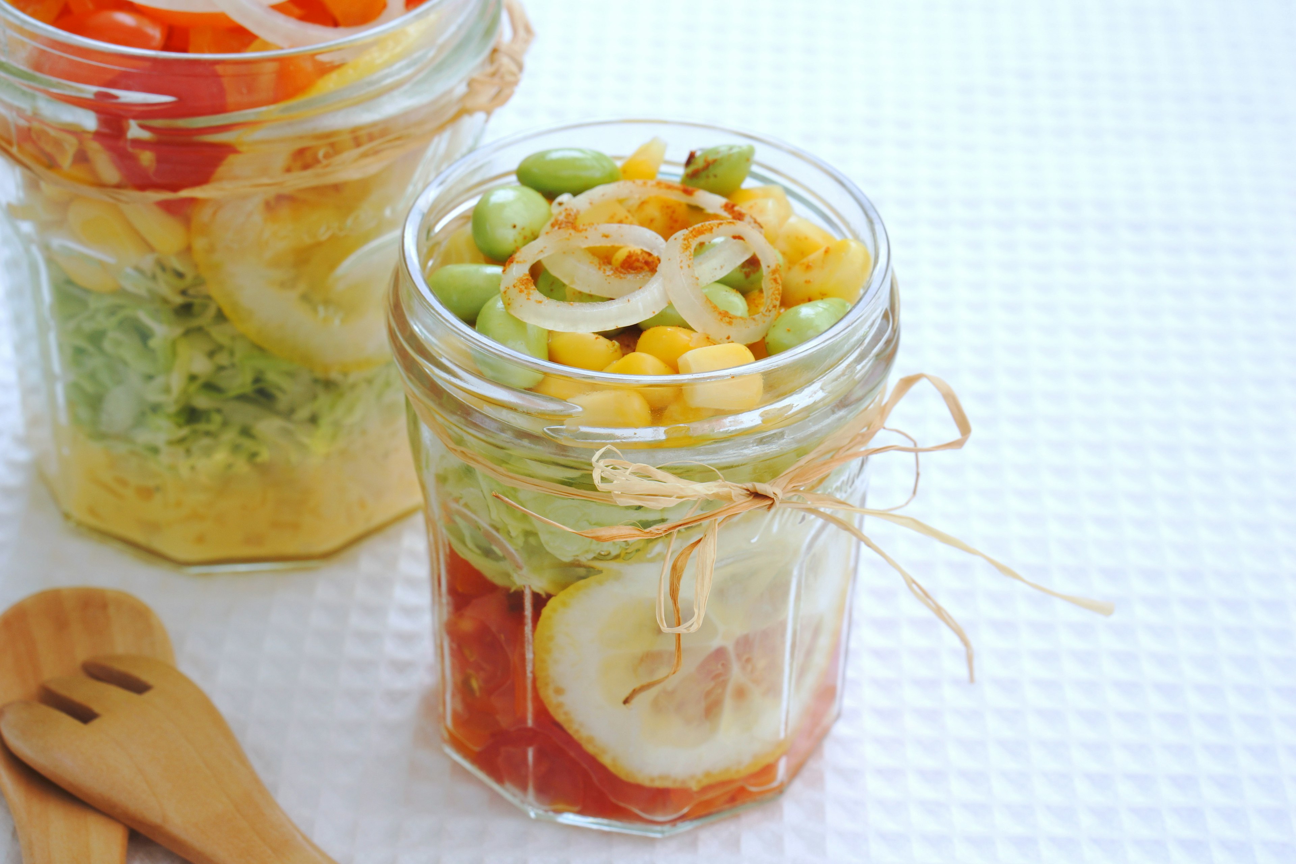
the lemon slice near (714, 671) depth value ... 0.318 m.
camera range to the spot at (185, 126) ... 0.326 m.
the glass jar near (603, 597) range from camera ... 0.306 m.
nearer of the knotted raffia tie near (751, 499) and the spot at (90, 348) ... The knotted raffia tie near (751, 499).
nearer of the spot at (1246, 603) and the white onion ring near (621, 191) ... The white onion ring near (621, 191).
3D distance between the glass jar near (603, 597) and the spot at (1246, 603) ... 0.140 m.
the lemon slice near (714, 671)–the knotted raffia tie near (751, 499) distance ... 0.037 m.
